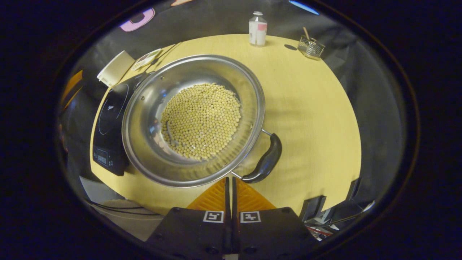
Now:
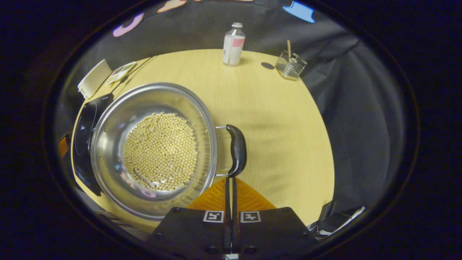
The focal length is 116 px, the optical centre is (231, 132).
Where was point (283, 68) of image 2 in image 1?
[305, 49]
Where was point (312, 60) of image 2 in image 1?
[329, 45]
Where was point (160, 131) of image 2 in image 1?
[202, 97]
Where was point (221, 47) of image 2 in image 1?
[246, 32]
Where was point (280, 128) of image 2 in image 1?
[310, 97]
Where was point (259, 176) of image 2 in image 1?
[296, 137]
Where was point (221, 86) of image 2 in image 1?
[254, 62]
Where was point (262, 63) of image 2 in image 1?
[285, 45]
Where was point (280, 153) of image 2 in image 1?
[313, 118]
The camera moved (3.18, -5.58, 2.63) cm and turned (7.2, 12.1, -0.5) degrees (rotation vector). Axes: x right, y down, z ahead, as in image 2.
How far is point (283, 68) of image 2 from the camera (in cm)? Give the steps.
Match in image 1: (305, 49)
Lens distortion: too large to triangulate
Estimated depth ~ 32.2 cm
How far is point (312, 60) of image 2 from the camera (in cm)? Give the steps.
Match in image 1: (329, 45)
Lens distortion: too large to triangulate
Estimated depth ~ 41.1 cm
